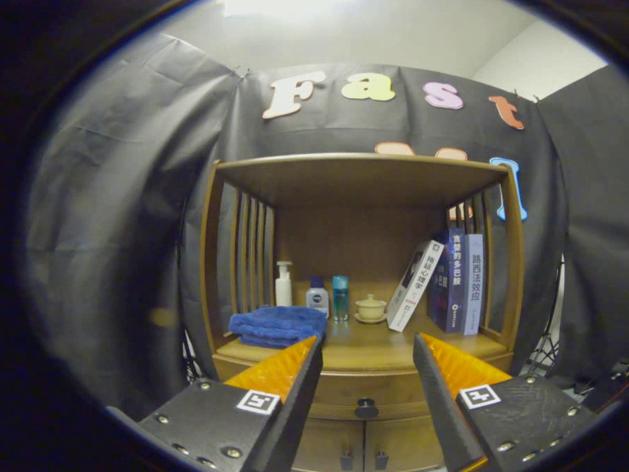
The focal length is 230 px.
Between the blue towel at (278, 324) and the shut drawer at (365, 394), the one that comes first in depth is the shut drawer.
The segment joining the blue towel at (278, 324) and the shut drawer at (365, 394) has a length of 0.209m.
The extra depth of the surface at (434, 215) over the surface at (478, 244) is 0.253m.
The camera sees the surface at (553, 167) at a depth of 0.598m.
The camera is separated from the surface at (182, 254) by 0.749m.
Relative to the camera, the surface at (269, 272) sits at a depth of 0.659m.
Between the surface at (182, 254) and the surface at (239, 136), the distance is 0.571m.
